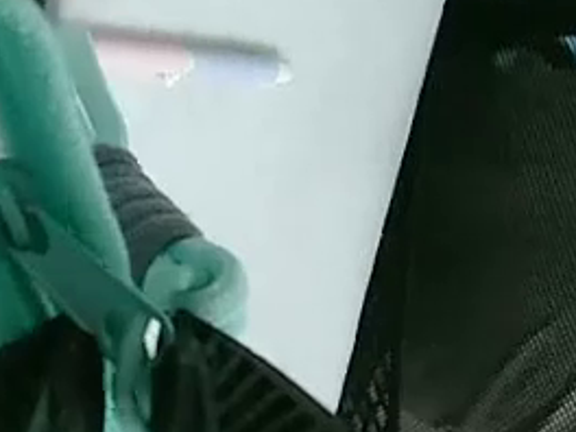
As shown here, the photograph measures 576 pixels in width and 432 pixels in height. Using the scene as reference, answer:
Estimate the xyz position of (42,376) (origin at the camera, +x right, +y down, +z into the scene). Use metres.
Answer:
(-0.031, 0.020, 0.122)

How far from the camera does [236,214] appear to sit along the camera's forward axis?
42.4 centimetres

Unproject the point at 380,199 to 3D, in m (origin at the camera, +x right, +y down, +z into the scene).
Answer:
(0.046, -0.008, 0.504)

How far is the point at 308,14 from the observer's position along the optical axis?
0.430 meters

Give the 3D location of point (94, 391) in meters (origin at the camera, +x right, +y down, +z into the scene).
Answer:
(-0.026, 0.024, 0.133)

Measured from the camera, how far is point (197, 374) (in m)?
0.126

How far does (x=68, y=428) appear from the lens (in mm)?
125

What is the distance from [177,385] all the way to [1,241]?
3.9 centimetres

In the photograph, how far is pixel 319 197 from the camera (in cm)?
46.4

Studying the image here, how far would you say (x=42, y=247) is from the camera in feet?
0.471

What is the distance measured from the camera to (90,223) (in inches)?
5.92

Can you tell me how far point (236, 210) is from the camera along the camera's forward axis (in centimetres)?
42.3

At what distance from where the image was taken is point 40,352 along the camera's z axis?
0.421ft

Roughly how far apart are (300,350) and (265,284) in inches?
1.91
